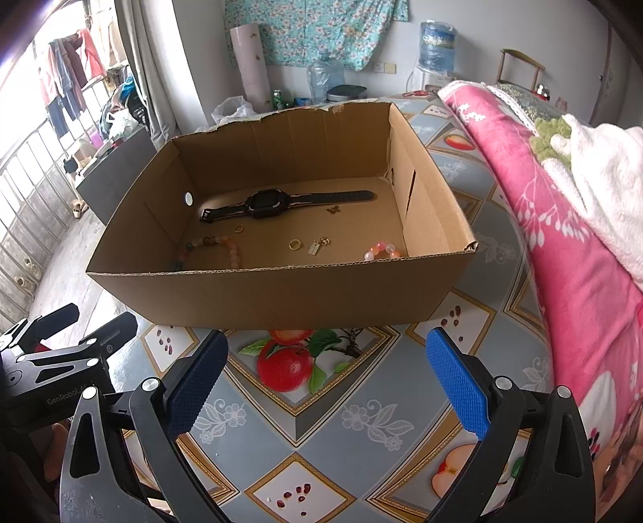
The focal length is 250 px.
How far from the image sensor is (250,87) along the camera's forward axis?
1444mm

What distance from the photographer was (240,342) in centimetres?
21.8

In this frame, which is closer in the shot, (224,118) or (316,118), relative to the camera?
(316,118)

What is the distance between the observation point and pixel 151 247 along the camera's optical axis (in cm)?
24.0

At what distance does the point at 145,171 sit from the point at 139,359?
0.22 meters

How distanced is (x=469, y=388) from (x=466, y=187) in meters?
0.30

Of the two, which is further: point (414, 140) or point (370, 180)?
point (370, 180)

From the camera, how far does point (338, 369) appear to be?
0.648ft

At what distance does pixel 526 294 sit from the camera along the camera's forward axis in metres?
0.20

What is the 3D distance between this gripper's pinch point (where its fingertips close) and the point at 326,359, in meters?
0.09

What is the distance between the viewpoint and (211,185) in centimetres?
32.6

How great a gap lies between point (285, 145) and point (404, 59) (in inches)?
72.01

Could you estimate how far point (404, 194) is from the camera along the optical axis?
0.25 m

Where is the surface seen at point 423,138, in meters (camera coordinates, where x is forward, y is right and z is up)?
(0.378, 0.172, 0.226)

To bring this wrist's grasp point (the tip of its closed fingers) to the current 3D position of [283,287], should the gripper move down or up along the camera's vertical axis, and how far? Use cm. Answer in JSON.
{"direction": "up", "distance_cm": 2.3}

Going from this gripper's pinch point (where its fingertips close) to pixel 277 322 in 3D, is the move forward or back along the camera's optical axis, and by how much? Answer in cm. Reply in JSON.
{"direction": "forward", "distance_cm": 7.1}

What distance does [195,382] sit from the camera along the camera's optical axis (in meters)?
0.07

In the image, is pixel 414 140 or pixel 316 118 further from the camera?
pixel 316 118

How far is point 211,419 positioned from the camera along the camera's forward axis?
175 mm

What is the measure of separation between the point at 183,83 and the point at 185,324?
1750 mm

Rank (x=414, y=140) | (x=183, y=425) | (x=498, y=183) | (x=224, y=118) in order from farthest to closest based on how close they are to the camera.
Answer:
(x=224, y=118) > (x=498, y=183) > (x=414, y=140) > (x=183, y=425)

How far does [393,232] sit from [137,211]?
0.971 ft

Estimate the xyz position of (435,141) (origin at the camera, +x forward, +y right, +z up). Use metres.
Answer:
(0.362, 0.187, 0.213)

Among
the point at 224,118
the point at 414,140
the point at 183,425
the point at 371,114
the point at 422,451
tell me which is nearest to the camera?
the point at 183,425

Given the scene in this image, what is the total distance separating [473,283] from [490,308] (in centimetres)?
3.2

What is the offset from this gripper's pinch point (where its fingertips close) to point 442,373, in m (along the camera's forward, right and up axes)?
(-0.039, 0.048, -0.010)

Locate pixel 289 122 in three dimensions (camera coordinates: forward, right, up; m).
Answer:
(0.261, -0.046, 0.171)
